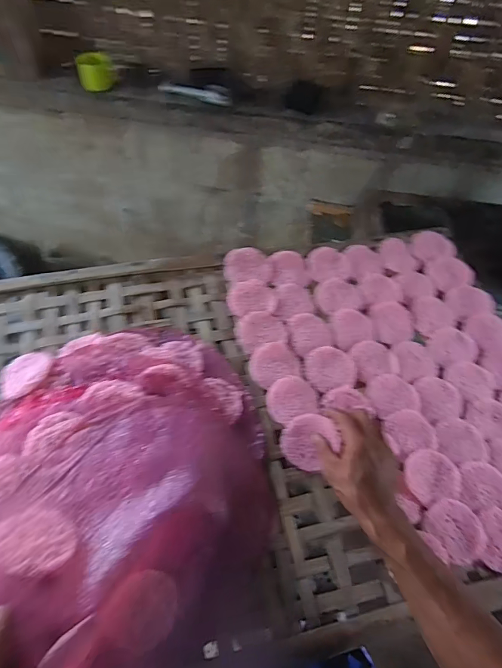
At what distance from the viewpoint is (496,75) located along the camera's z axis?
1.184 m

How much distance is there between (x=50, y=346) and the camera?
609mm

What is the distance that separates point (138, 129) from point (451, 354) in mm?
1099

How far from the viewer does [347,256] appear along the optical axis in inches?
29.56

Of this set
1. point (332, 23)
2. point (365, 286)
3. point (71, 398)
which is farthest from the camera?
point (332, 23)

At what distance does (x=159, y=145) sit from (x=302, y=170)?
45.0 centimetres

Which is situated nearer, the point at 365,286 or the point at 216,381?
the point at 216,381

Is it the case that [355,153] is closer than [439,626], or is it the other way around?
[439,626]

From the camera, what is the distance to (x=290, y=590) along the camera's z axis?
470 millimetres

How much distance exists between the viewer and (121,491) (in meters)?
0.450

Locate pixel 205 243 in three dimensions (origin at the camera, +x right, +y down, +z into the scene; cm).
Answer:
(-16.8, -32.9, 150.0)

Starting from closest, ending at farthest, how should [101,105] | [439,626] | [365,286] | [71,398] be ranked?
[439,626] → [71,398] → [365,286] → [101,105]

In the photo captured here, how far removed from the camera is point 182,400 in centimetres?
54.8

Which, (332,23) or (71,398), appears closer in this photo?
(71,398)

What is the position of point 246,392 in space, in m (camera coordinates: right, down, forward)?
(-0.007, 0.089, 0.591)

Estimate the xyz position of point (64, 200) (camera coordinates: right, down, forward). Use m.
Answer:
(-0.660, -0.469, 1.445)

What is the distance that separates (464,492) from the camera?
0.548 meters

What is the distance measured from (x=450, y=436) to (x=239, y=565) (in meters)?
0.357

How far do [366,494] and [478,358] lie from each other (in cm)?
37.3

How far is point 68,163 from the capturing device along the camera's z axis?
1347mm

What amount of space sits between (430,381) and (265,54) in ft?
3.342

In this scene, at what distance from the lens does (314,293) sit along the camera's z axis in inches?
27.82

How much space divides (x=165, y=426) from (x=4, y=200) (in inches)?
52.88
